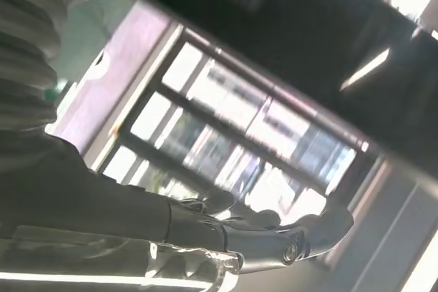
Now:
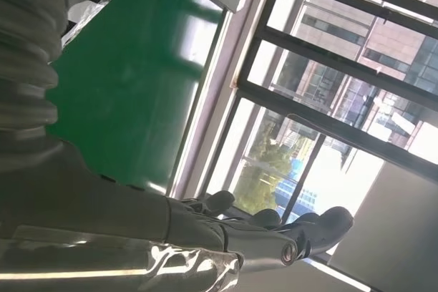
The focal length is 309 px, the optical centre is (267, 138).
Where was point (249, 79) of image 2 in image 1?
[132, 131]
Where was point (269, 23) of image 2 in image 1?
[165, 79]
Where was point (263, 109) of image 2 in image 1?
[146, 160]
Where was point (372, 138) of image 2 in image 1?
hidden
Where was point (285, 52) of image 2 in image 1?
[179, 111]
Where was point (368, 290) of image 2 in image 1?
out of view
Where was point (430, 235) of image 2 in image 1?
out of view
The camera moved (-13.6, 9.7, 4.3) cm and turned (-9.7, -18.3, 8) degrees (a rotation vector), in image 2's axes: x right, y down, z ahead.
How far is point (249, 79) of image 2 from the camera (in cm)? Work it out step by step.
In image 1: (132, 131)
Lens distortion: small
Corrected for the turn = (132, 131) rotated by (9.7, 18.3, -8) degrees = (234, 92)
Disparity in x = 234 - 249 = -15 px
Pixels from centre = 234 - 267 = -33 px
Depth = (focal length * move right - pixels from centre * move ahead) / disparity = (309 * (-13.6) - (-33) * 4.3) / (-15) = (-4202.4 - (-141.9)) / (-15) = -4060.5 / (-15) = 270.7 cm
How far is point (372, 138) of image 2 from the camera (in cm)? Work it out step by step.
In image 1: hidden, so can't triangulate
Estimated depth ≈ 254.9 cm
